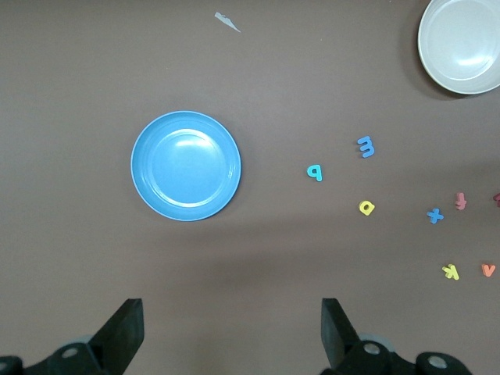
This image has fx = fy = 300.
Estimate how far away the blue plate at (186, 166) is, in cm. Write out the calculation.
Real span ≈ 19.8 cm
Edges: (130, 166), (241, 166)
Span in the image = 241 − 130 = 111 px
Distance from the camera = focal length × real span / span in the image = 300 × 19.8 / 111 = 53.5 cm
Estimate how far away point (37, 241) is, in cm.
57.5
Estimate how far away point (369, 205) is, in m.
0.57
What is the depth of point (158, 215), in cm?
57.4
